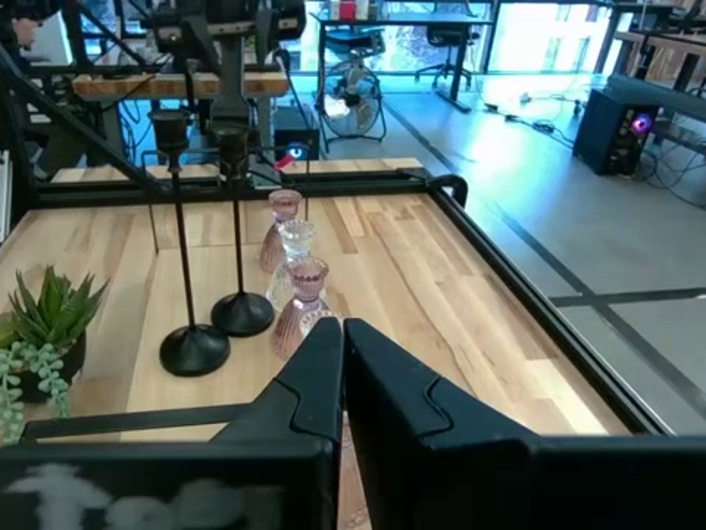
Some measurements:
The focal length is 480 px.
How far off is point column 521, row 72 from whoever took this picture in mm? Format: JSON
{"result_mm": 4970}
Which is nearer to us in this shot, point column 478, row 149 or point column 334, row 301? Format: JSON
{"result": "point column 334, row 301"}
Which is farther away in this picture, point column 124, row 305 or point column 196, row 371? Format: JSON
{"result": "point column 124, row 305"}
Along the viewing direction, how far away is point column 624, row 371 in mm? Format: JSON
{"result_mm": 1822}
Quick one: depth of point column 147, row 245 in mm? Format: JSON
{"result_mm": 707}
